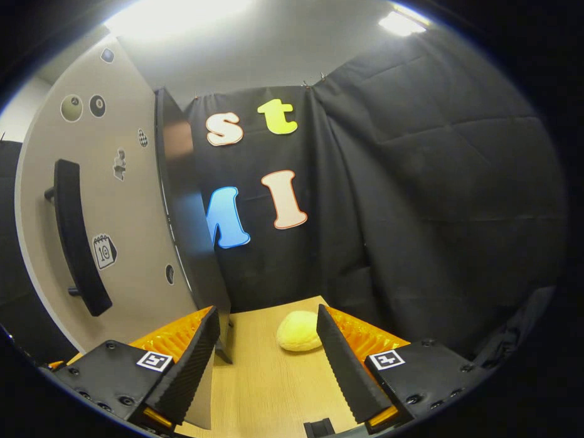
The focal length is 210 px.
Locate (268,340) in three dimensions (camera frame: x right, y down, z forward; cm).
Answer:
(-6.8, 46.7, 56.6)

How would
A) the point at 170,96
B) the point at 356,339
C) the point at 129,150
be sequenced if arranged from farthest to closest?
the point at 170,96, the point at 129,150, the point at 356,339

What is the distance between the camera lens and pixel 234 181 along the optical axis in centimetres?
84.6

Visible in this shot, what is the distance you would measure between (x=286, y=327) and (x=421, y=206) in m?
0.622

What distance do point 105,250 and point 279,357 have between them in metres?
0.568

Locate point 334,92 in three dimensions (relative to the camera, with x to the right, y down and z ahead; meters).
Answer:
(0.228, -0.691, 0.781)

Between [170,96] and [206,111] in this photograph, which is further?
[206,111]

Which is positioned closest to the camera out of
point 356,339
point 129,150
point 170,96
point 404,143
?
point 356,339

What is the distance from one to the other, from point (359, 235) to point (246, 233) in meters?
0.491

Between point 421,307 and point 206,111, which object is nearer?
point 421,307

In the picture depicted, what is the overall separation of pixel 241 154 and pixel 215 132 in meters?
0.190

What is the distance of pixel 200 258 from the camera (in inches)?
18.50

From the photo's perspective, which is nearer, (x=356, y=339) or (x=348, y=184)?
(x=356, y=339)

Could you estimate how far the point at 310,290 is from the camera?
0.895m

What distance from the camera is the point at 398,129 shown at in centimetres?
58.7

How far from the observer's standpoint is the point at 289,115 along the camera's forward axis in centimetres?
89.4

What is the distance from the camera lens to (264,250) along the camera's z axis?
0.863 metres

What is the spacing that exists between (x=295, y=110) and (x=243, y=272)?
0.935 metres

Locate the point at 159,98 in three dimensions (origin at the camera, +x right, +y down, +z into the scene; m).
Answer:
(-0.299, -0.336, 0.317)

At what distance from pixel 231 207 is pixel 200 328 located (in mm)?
782

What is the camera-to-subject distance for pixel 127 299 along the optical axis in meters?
0.151

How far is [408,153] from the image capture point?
1.923 ft

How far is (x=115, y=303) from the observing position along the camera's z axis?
0.413ft
